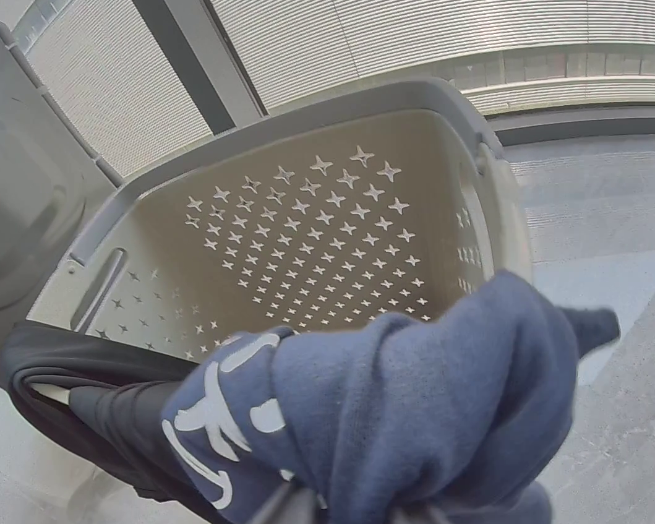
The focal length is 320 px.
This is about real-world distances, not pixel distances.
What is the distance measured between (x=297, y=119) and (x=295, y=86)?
0.600 metres

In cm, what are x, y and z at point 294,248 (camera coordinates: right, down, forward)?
(-4.0, -1.7, 39.4)

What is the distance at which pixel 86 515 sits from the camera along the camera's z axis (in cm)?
44.1

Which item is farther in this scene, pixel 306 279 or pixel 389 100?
pixel 306 279

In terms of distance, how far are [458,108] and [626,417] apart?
0.417m

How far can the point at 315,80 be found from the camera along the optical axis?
757 millimetres

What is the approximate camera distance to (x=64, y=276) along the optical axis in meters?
0.276

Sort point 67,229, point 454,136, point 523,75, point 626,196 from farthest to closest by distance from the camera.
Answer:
point 523,75 > point 626,196 > point 67,229 > point 454,136

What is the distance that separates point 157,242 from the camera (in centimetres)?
37.4

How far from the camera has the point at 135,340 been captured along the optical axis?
0.332m

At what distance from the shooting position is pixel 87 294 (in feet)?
0.969

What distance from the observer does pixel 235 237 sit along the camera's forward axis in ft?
1.291

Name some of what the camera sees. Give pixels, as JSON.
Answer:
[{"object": "navy garment", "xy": [402, 396]}]

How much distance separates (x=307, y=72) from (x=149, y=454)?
2.730ft

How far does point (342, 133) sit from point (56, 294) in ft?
1.030

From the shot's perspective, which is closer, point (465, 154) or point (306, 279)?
point (465, 154)

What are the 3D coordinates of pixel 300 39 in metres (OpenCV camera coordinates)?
(-0.066, -0.526, 0.684)

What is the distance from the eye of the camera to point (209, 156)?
12.42 inches
